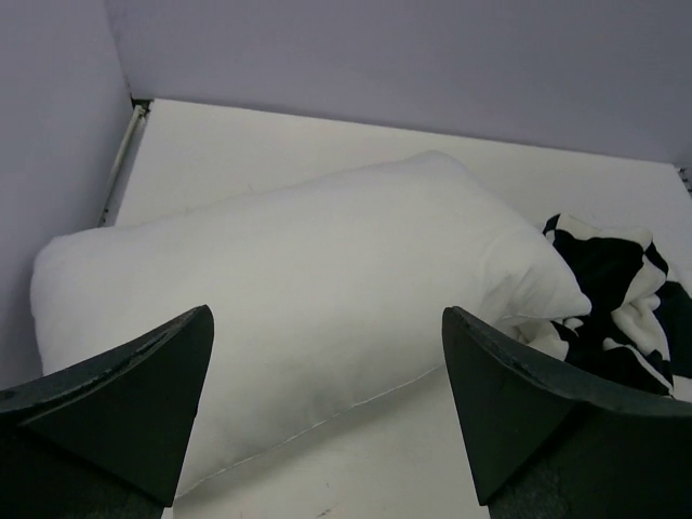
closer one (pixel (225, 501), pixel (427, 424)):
pixel (225, 501)
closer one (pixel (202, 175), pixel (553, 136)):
pixel (202, 175)
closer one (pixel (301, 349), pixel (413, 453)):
pixel (301, 349)
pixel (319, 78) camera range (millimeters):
747
